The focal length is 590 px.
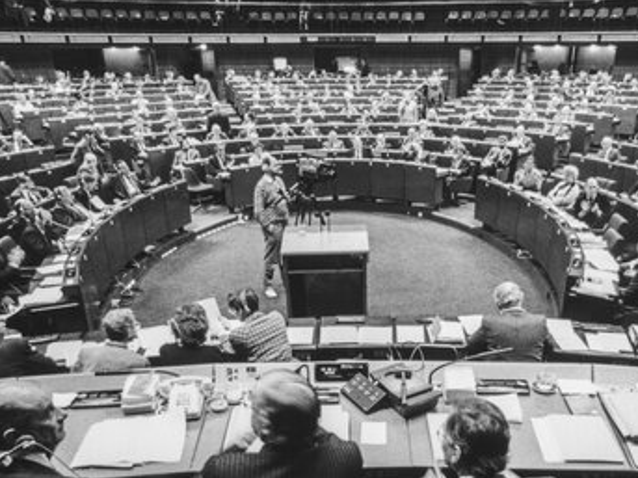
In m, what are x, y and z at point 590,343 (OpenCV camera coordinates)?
(1.80, 0.70, 3.87)

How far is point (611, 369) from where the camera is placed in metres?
3.20

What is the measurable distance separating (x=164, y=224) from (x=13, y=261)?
346 centimetres

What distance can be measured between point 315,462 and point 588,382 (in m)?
1.83

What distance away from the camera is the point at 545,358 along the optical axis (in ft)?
12.9

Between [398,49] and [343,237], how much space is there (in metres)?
20.5

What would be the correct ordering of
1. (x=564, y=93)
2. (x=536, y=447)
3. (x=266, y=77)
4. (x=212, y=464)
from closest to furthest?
1. (x=212, y=464)
2. (x=536, y=447)
3. (x=564, y=93)
4. (x=266, y=77)

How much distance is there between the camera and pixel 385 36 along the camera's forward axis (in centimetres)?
2426

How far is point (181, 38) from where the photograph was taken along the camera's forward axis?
74.5 ft

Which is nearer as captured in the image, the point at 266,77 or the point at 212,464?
the point at 212,464

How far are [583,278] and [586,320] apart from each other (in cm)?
47

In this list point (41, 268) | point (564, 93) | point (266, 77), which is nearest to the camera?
point (41, 268)

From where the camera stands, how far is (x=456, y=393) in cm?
298

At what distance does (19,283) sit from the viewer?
6.52 m

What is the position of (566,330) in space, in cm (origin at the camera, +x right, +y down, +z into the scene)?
(172, 65, 407)

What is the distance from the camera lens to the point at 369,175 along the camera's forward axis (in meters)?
12.2

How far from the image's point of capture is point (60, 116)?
663 inches

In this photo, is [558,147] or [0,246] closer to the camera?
[0,246]

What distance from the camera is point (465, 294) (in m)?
7.55

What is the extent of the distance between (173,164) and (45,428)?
10.8m

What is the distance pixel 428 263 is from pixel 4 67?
56.4 feet

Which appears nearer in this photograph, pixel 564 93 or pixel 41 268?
pixel 41 268

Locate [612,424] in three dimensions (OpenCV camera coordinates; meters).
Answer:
(1.41, 0.90, 2.74)
